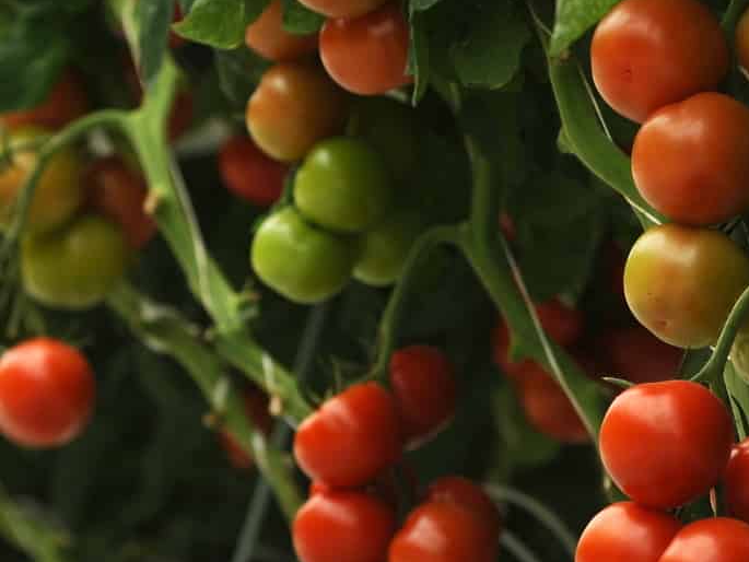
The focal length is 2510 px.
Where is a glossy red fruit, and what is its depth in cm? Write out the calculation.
Position in the image: (656, 53)
Opposite edges: (593, 81), (720, 24)
Apparent span = √((720 − 593)² + (81 − 24)²) = 139 px
Real span ≈ 6.6 cm
Distance = focal length × real span / apparent span = 2510 × 6.6 / 139 = 119.2 cm
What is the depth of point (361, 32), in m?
1.376
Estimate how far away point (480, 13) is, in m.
1.353
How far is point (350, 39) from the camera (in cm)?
137.8
